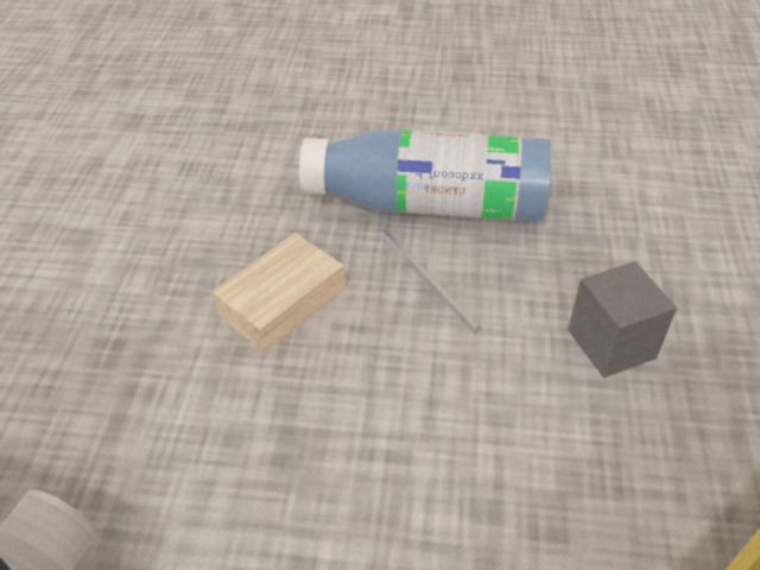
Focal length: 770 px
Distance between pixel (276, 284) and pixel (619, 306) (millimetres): 158mm
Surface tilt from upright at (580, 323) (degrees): 0°
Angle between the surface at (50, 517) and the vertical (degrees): 69°
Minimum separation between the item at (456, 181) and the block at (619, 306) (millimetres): 60mm
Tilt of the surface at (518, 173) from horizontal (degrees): 45°
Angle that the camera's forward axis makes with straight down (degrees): 43°
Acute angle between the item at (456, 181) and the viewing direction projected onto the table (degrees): 82°
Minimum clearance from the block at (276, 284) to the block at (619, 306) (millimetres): 111mm
